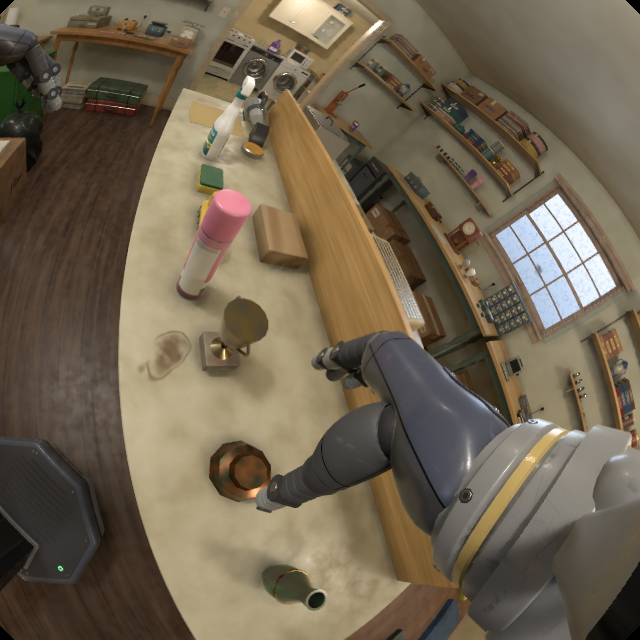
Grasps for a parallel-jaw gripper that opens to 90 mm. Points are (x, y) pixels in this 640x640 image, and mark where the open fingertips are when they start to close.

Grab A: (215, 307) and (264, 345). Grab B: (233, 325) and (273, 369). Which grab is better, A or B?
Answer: A

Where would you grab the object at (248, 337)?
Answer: [[215, 308], [260, 349]]

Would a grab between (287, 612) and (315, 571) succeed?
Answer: Yes

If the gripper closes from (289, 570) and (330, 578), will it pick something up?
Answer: No

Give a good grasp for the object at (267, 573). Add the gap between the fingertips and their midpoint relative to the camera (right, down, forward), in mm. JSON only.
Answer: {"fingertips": [[289, 606], [311, 577]], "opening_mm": 57, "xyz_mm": [-27, 372, 228]}

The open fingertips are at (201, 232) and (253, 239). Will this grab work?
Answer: No

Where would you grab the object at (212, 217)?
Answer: [[201, 206], [247, 230]]

